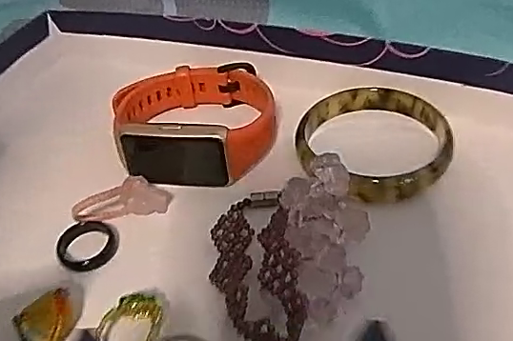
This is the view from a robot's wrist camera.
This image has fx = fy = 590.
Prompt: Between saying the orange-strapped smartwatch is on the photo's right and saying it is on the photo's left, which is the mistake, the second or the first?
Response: the first

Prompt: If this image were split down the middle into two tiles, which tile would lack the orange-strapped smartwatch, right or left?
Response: right

